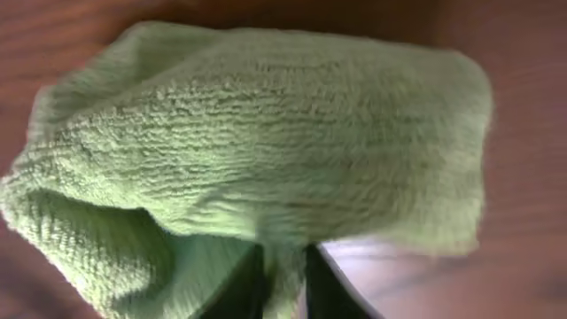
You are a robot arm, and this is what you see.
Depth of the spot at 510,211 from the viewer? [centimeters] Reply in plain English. Roughly 16.8 centimeters.
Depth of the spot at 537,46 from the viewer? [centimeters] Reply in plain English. Roughly 13.7 centimeters.
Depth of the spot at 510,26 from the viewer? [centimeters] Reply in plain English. Roughly 13.6 centimeters.
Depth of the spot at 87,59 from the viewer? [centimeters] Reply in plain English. Roughly 18.9 centimeters.
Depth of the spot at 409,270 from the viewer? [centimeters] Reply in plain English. Roughly 19.7 centimeters.
